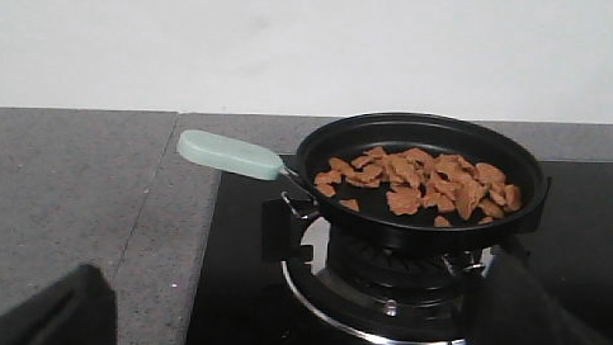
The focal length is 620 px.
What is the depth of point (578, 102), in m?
0.704
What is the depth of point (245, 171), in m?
0.371
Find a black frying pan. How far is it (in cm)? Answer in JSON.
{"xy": [343, 138], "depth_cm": 47.7}
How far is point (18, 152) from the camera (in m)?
0.597
